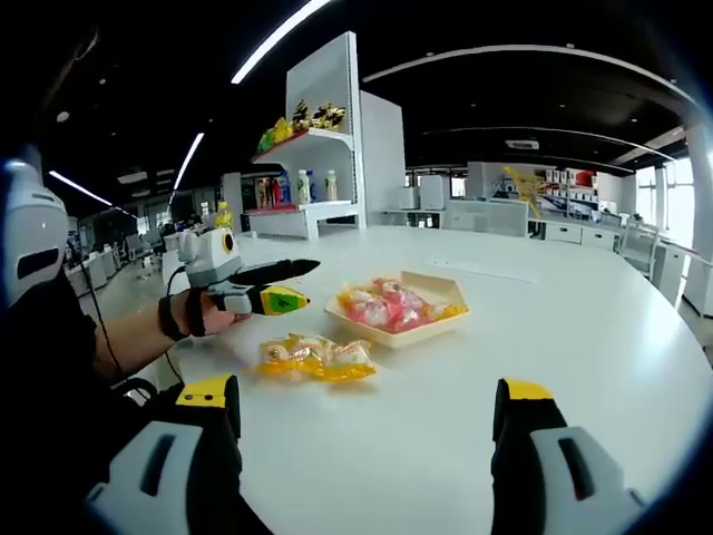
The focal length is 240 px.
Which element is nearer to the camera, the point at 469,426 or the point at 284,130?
the point at 469,426

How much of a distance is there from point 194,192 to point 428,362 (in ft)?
24.202

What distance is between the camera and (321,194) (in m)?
1.319

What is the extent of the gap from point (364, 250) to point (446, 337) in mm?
545

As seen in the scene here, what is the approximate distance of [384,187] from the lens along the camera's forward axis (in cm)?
314.0

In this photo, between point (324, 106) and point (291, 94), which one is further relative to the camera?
point (291, 94)

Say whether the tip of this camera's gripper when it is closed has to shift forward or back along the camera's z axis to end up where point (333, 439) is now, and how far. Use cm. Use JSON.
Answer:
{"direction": "forward", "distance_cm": 2.5}

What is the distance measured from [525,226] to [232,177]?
710.1 centimetres

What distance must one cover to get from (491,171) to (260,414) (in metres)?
7.399

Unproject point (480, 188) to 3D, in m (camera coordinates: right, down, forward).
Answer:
(3.313, -2.308, 5.959)

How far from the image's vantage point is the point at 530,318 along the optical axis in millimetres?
297

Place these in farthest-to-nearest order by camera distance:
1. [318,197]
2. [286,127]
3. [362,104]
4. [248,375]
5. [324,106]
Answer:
1. [362,104]
2. [318,197]
3. [286,127]
4. [324,106]
5. [248,375]

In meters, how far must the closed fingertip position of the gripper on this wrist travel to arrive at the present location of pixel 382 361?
0.135

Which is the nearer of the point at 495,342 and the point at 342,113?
the point at 495,342

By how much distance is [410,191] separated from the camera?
8.722 ft

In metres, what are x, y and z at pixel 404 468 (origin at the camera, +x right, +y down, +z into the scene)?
(0.028, 0.145, 0.123)

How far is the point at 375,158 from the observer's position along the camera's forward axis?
295.1cm

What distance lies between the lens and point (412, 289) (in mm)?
427

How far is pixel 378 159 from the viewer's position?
2.980 meters

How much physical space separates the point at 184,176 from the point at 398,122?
574.7 cm

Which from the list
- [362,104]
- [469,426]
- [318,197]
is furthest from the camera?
[362,104]

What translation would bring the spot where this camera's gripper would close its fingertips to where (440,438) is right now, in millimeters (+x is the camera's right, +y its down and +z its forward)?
(48, 81, 18)

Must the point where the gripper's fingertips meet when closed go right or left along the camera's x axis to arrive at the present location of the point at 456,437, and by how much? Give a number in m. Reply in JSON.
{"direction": "right", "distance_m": 0.061}

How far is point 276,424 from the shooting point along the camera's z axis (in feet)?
0.542

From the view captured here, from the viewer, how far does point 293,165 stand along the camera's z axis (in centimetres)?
141.0

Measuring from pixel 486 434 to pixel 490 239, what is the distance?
906mm

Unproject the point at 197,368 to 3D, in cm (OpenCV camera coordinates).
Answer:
(-21.7, 12.9, 22.5)
